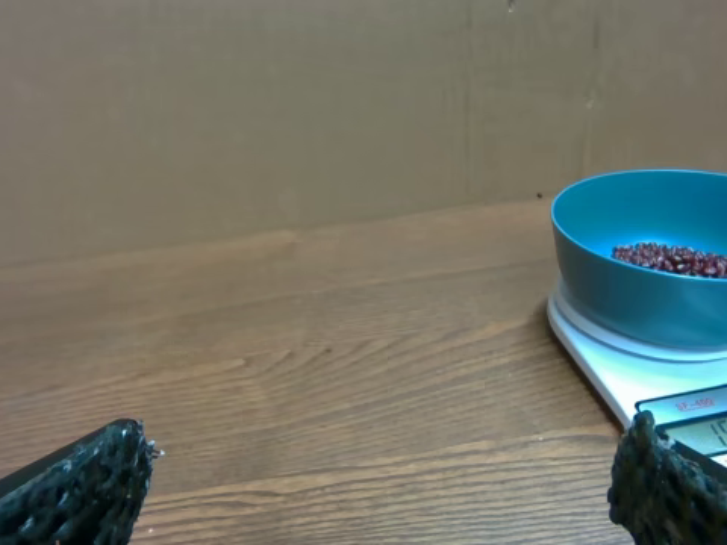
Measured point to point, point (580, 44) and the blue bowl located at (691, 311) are 39.8 cm apart.
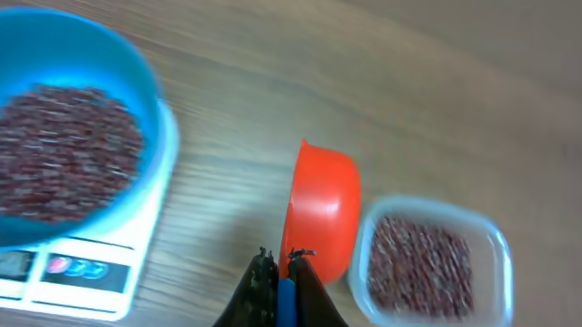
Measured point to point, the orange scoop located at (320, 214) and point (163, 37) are 32.1 cm apart.
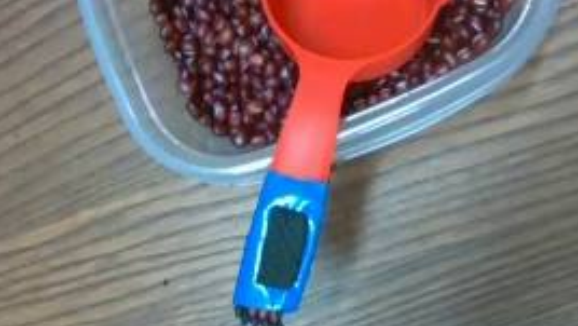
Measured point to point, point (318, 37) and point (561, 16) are 10.7 cm apart.
